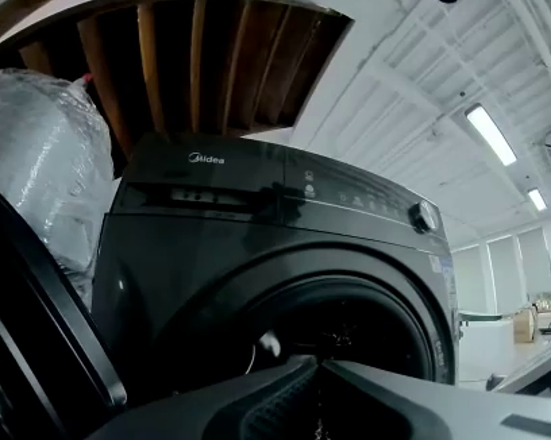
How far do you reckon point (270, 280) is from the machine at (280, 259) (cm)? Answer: approximately 2.6 cm
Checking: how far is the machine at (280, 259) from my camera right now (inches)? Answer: approximately 9.0 in
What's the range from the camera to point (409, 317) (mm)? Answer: approximately 249 mm
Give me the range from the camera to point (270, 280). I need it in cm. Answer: approximately 21.7 cm
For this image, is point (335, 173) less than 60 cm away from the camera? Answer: yes
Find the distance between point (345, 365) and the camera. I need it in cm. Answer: approximately 8.2 cm
